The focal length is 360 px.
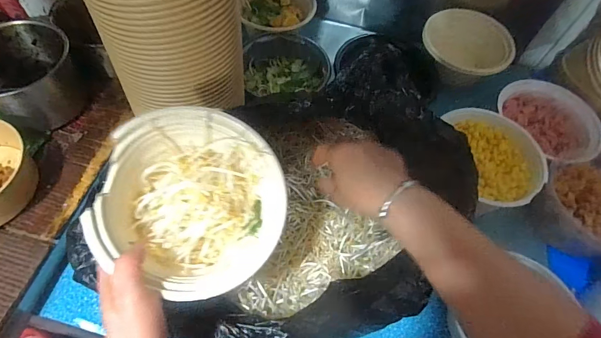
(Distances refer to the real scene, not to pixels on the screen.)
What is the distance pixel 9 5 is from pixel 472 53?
864 mm

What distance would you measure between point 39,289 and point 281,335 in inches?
13.84

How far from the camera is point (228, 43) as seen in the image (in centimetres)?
42.1

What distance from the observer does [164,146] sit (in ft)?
1.16

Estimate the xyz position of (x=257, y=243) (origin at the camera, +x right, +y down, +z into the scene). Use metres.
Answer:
(-0.040, 0.068, 0.329)

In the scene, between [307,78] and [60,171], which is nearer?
[60,171]

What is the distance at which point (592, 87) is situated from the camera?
0.67 meters

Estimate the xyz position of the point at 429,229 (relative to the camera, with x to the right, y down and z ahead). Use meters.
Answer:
(0.099, 0.047, 0.288)

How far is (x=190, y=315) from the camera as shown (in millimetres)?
380

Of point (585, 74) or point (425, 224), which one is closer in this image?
point (425, 224)

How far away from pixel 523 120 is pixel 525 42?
8.66 inches

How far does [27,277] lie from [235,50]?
1.291 feet

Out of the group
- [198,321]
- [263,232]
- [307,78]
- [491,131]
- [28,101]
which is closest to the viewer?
[263,232]

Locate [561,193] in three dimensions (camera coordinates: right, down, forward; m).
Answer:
(0.388, 0.037, 0.561)

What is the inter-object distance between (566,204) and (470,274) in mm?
381

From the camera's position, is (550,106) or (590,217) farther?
(550,106)

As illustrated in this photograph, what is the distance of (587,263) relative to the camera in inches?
21.49

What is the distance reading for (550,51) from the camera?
2.529 feet

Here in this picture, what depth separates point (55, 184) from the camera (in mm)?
517

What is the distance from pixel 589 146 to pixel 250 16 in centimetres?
65.1

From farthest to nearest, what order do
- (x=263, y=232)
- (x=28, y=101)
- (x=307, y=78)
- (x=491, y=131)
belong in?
(x=307, y=78) → (x=491, y=131) → (x=28, y=101) → (x=263, y=232)

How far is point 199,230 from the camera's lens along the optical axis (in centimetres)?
33.0

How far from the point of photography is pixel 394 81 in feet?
2.06
